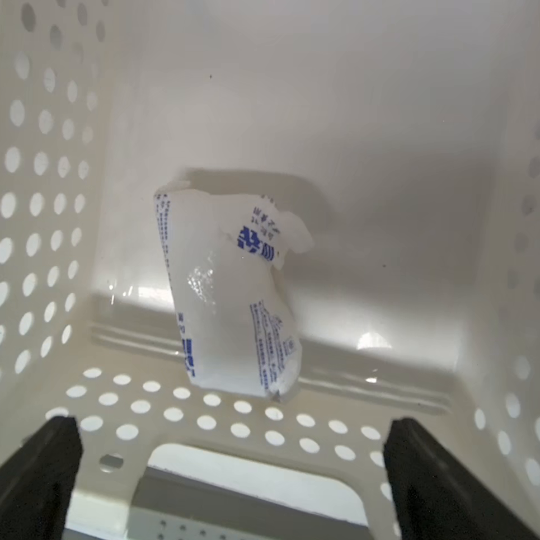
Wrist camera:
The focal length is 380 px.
**Do you need to move left to be aligned with the perforated basket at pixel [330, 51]? Write 1 for yes and 0 for no.**
0

**how far ahead along the gripper direction is the perforated basket
Use a full sentence.**
Measured along the approach axis, the fingertips are short of the perforated basket by 132 mm.

